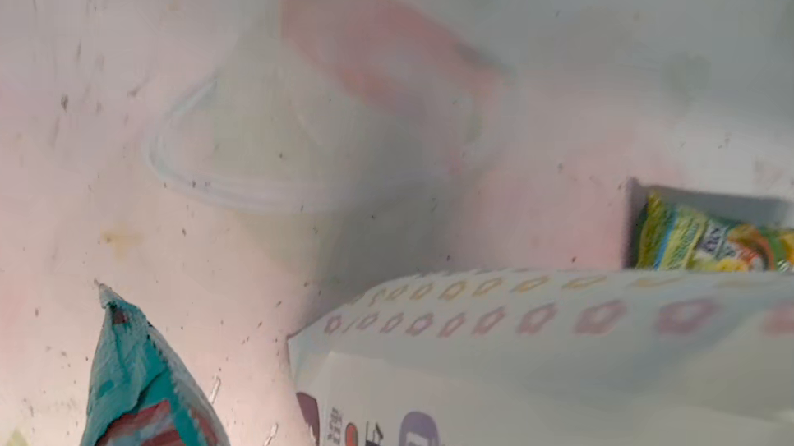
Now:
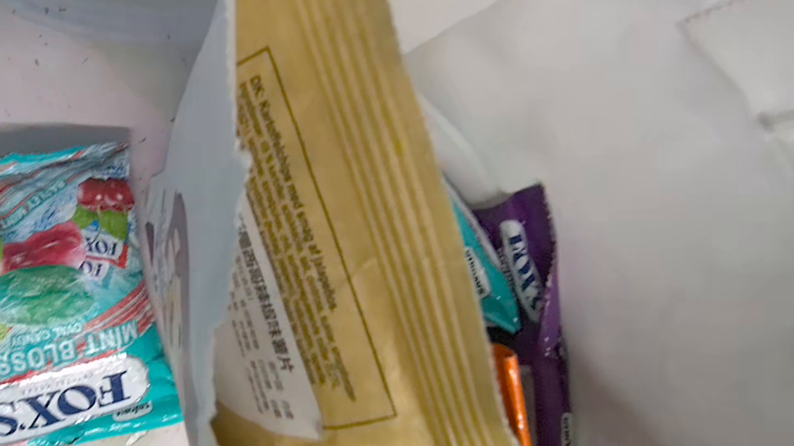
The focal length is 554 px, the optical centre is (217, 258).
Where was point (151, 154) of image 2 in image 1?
[287, 316]
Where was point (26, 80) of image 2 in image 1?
[173, 249]
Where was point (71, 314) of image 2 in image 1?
out of view
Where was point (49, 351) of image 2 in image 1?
out of view
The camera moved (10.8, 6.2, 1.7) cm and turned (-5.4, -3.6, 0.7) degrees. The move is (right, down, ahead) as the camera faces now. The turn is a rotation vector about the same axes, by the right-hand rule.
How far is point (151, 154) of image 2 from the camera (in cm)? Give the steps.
Match in image 1: (287, 316)
Lens distortion: small
With the camera's turn undone = (287, 316) rotated by (5.4, 3.6, -0.7) degrees = (323, 263)
Disparity in x = 323 - 151 = 172 px
Pixels from centre = 323 - 217 = 106 px
Depth = (focal length × move right - pixels from centre × move ahead) / disparity = (554 × 10.8 - 106 × 1.7) / 172 = (5983.2 - 180.2) / 172 = 5803 / 172 = 33.7 cm
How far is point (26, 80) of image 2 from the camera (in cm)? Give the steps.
Match in image 1: (173, 249)
Lens distortion: small, but non-square pixels can throw off triangulation
Depth by eye ≈ 33.2 cm
